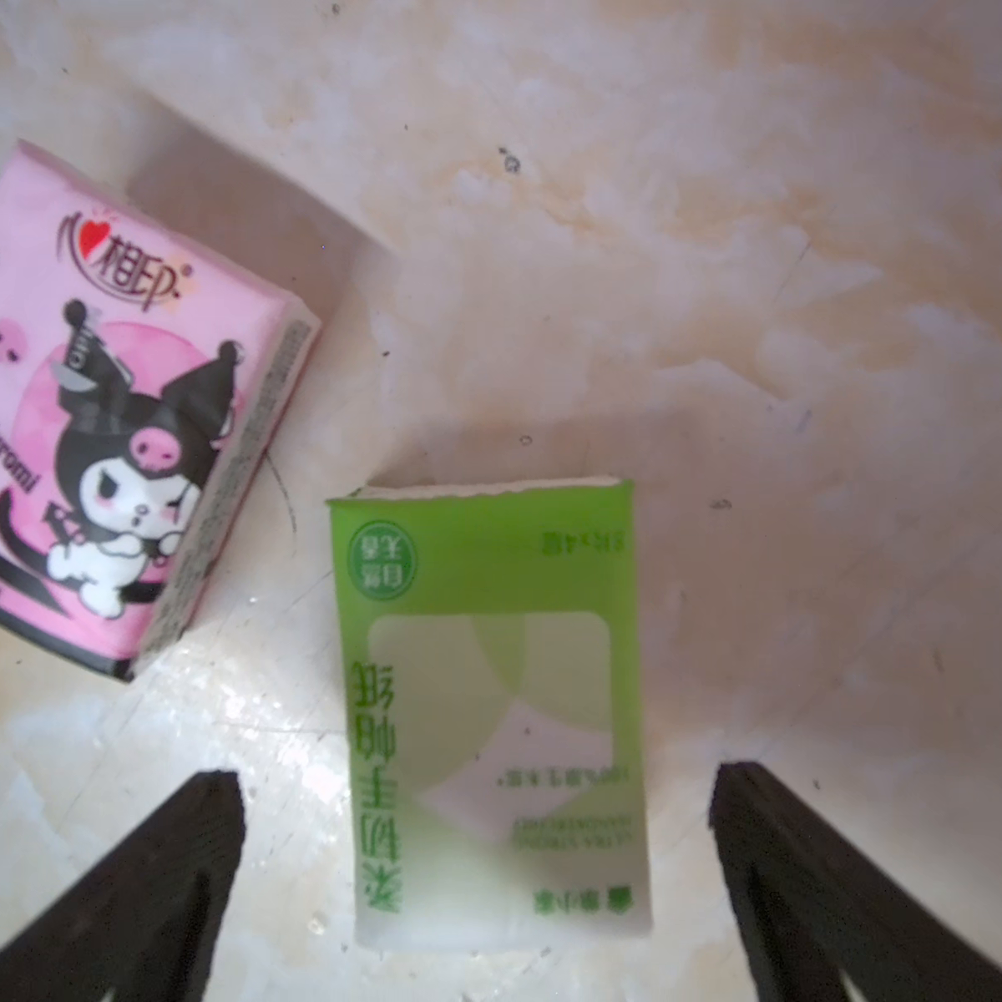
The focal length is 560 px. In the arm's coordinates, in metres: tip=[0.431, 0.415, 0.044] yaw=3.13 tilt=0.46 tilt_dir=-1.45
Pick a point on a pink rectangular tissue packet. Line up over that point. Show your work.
Pink rectangular tissue packet: pixel (80, 417)
Spot straight below the gripper: (470, 816)
Gap right in the image ≈ -0.066 m
Gap up in the image ≈ 0.062 m
Image right, in the arm's axes = (cos(yaw), sin(yaw)) = (cos(3.13), sin(3.13)) = (-1.000, 0.012)
Image up, in the arm's axes = (-sin(yaw), cos(yaw)) = (-0.012, -1.000)
Move = gap right × image right + gap up × image up = -0.066 × (-1.000, 0.012) + 0.062 × (-0.012, -1.000) = (0.065, -0.063) m
Goal = tip + move = (0.431, 0.415) + (0.065, -0.063) = (0.496, 0.352) m
Distance to move = √(0.065² + (-0.063)²) = 0.091 m
Already lined up (within 0.02 m)? 0.091 ≥ 0.02, so no
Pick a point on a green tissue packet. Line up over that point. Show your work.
Green tissue packet: pixel (497, 660)
Spot straight below the gripper: (470, 816)
Gap right in the image ≈ 0.004 m
Gap up in the image ≈ 0.026 m
Image right, in the arm's axes = (cos(yaw), sin(yaw)) = (cos(3.13), sin(3.13)) = (-1.000, 0.012)
Image up, in the arm's axes = (-sin(yaw), cos(yaw)) = (-0.012, -1.000)
Move = gap right × image right + gap up × image up = 0.004 × (-1.000, 0.012) + 0.026 × (-0.012, -1.000) = (-0.004, -0.026) m
Goal = tip + move = (0.431, 0.415) + (-0.004, -0.026) = (0.427, 0.389) m
Distance to move = √((-0.004)² + (-0.026)²) = 0.026 m
Already lined up (within 0.02 m)? 0.026 ≥ 0.02, so no
